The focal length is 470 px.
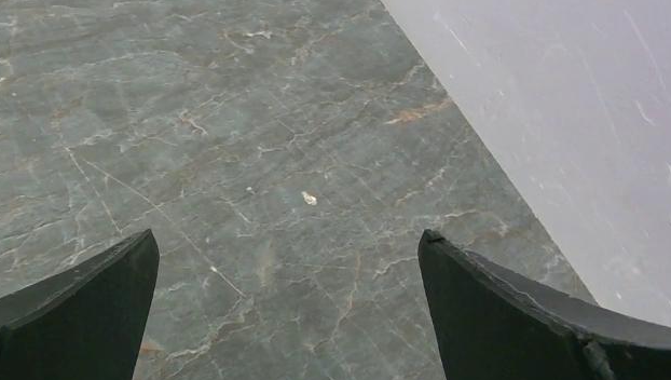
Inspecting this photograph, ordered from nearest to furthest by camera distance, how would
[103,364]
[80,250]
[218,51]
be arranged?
[103,364] < [80,250] < [218,51]

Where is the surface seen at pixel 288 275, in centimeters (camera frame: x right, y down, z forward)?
(-2.5, 4.4, 23.8)

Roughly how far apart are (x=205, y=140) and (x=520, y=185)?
0.221 m

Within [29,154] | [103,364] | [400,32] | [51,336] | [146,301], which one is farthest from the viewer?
[400,32]

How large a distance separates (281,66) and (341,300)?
17.7 cm

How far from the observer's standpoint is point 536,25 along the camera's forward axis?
34.5 centimetres

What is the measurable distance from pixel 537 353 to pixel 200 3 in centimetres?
34.4

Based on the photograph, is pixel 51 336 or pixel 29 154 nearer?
pixel 51 336

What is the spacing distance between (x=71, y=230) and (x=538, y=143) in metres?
0.313

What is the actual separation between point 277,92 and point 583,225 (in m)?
0.227

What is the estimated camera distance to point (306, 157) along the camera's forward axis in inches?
11.36

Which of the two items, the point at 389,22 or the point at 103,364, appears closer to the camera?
the point at 103,364

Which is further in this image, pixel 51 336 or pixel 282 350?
pixel 282 350

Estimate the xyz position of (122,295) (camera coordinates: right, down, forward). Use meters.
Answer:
(-0.054, 0.027, 0.113)

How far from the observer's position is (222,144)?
10.81 inches

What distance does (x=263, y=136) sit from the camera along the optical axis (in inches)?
11.34

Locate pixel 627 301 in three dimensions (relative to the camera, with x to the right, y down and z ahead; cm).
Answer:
(18.4, 7.1, 31.3)

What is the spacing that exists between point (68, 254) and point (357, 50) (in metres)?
0.258

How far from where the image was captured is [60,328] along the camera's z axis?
0.274ft

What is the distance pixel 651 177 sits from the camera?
299 millimetres

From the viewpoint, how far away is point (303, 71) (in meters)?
0.336

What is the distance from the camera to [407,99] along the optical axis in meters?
0.352

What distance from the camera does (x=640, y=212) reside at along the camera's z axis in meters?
0.309
